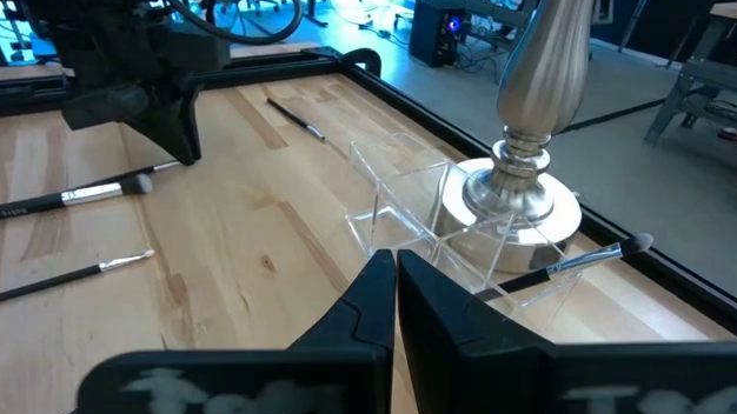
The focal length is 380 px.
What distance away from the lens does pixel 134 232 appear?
0.320 meters

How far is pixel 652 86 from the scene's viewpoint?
3.381 metres

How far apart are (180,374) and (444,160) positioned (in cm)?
44.5

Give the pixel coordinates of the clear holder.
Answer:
[427,225]

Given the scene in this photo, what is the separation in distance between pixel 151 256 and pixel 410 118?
0.375 m

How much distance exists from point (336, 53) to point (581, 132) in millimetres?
2379

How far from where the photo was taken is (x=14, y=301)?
258mm

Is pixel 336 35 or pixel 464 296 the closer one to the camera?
pixel 464 296

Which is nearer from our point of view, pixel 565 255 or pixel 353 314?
pixel 353 314

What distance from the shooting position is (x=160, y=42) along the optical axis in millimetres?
322

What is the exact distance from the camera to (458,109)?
259.3 cm

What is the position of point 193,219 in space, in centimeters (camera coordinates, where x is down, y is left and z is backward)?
(1.1, 15.7, -34.0)

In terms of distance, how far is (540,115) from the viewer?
275mm

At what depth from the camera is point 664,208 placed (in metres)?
1.904

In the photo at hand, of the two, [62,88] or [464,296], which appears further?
[62,88]

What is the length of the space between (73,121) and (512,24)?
325.1 centimetres

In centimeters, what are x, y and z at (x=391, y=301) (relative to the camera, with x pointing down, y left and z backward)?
(1.8, -0.4, -7.4)

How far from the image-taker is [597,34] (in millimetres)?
4178
